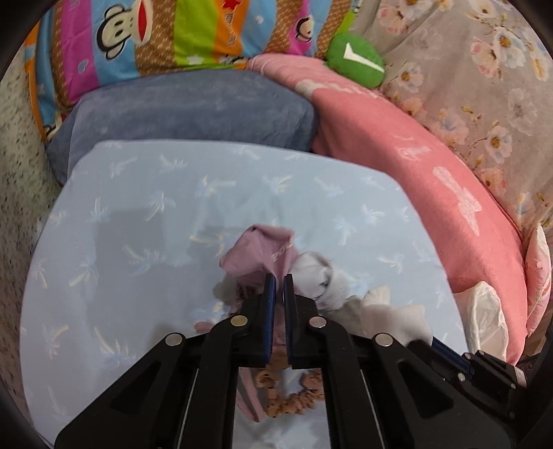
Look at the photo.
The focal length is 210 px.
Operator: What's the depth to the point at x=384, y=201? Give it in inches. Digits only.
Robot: 14.6
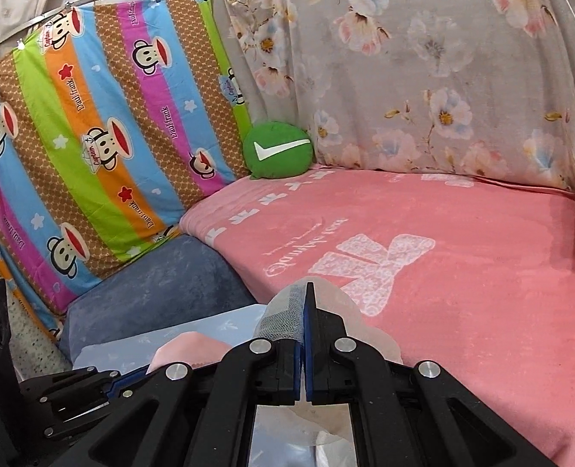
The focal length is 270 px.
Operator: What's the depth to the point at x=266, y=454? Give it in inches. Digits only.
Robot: 11.9
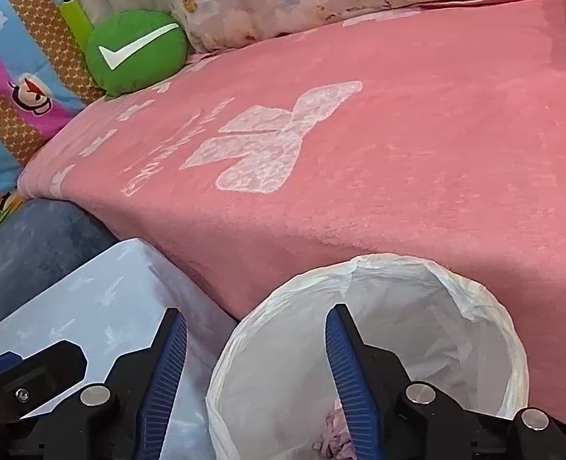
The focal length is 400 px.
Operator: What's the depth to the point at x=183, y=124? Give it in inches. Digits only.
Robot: 29.7
